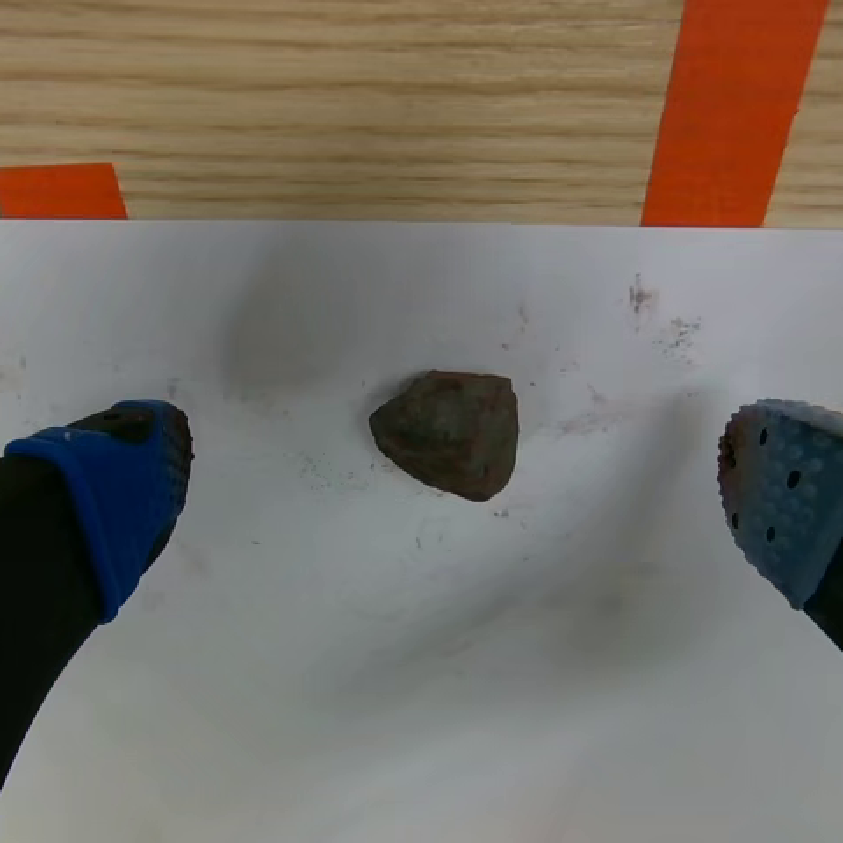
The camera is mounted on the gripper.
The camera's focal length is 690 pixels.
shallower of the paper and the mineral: The mineral.
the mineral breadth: 0.026 meters.
